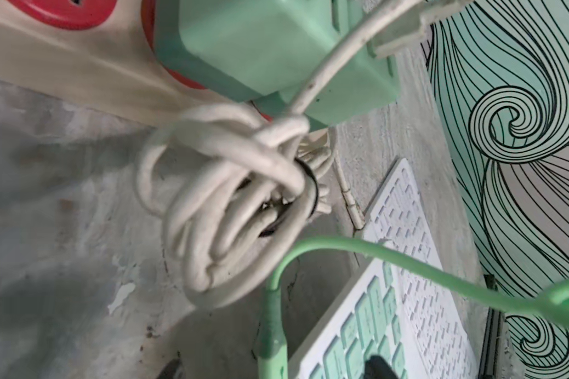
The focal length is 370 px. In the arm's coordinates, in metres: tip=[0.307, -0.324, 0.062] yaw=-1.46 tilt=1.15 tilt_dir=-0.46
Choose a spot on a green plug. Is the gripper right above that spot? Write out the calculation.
Green plug: pixel (272, 363)
Where the gripper would land: (157, 358)
Gap right in the picture ≈ 0.013 m
Gap up in the picture ≈ 0.000 m
Picture right, in the arm's axes = (cos(yaw), sin(yaw)) = (cos(-1.46), sin(-1.46)) = (0.111, -0.994)
Picture up, in the arm's axes = (-sin(yaw), cos(yaw)) = (0.994, 0.111)
Move = gap right · picture right + gap up · picture up = 0.013 · (0.111, -0.994) + 0.000 · (0.994, 0.111) = (0.001, -0.013) m
Goal = tip + move = (0.307, -0.324) + (0.001, -0.013) = (0.308, -0.337) m
Length of the move = √(0.001² + (-0.013)²) = 0.013 m
Lined up (within 0.02 m)? 0.013 < 0.02, so yes
